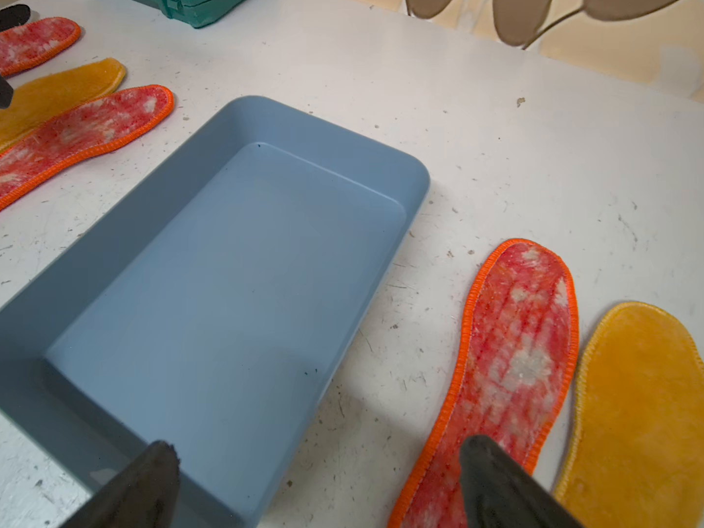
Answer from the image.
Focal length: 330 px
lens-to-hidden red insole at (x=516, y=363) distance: 0.217 m
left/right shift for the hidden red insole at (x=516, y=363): 0.132 m to the right
